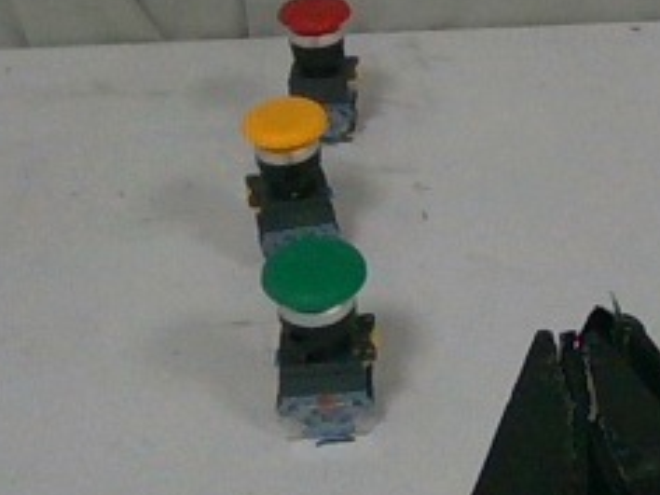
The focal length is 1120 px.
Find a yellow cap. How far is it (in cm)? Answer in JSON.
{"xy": [286, 124], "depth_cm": 48.8}
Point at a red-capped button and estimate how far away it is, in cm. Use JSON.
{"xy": [317, 12], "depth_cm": 58.6}
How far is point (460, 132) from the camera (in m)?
0.617
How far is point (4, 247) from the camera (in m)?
0.544
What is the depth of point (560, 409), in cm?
8.5
